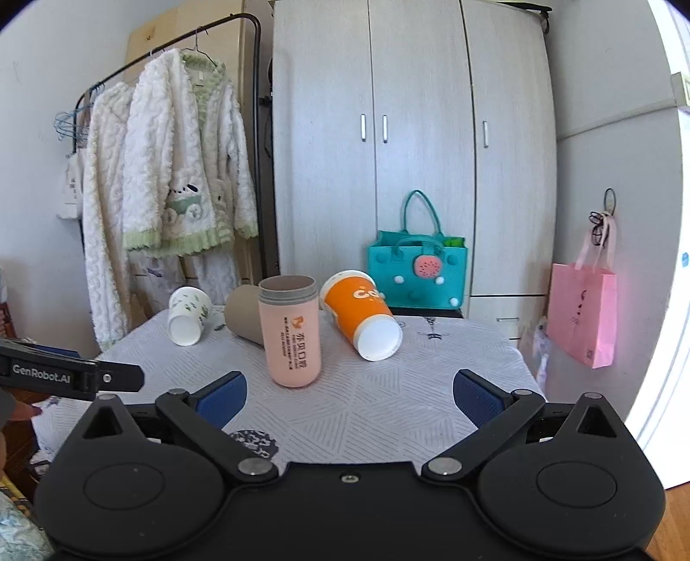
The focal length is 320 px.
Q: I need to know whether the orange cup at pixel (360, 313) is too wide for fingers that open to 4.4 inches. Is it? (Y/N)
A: N
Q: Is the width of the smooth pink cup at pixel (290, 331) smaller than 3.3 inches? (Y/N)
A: Y
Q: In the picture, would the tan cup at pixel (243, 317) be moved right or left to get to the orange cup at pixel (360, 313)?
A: right
